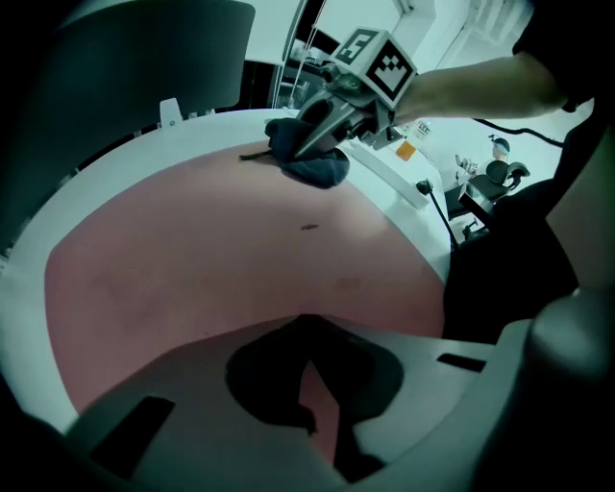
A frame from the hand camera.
1. What's the distance from my viewpoint to point (243, 288)?
About 98 mm from the camera.
2. Can you tell me whether point (283, 197) or point (356, 282) is closer to the camera?
Point (356, 282) is in front.
3. dist point (193, 162) to point (243, 288)?
Estimated: 173 mm.
4. I'd like the distance from the camera to point (293, 167).
Point (293, 167) sits about 174 mm away.
5. Q: distance between point (400, 214) and point (328, 179)?
roughly 144 mm
6. Who's closer to the camera, point (400, 214) or point (328, 179)?
Point (328, 179) is the nearer one.
